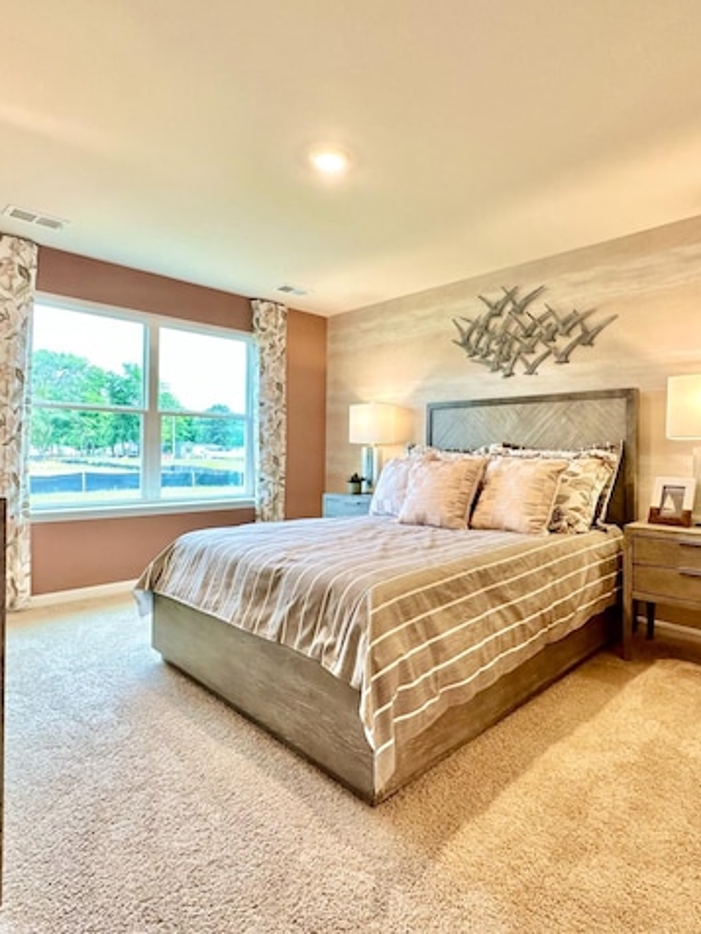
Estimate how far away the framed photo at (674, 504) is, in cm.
298.2
